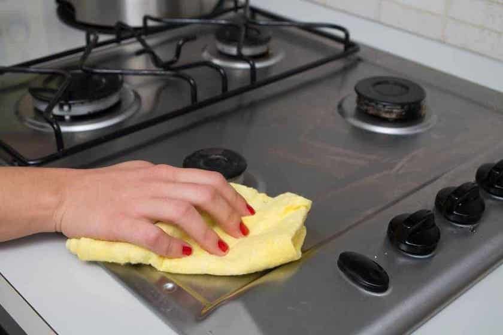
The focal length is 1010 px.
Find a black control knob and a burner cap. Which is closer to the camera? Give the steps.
Black control knob: pixel (414, 233), depth ≈ 84.6 cm
Burner cap: pixel (77, 93), depth ≈ 107.4 cm
Comparison: 84.6 < 107.4
Closer: black control knob
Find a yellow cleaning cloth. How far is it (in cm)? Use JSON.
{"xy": [242, 252], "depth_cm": 84.0}
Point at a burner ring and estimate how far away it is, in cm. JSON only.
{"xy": [80, 121], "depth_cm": 106.0}
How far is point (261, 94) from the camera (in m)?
1.14
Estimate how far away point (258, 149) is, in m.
1.02
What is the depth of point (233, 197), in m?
0.88
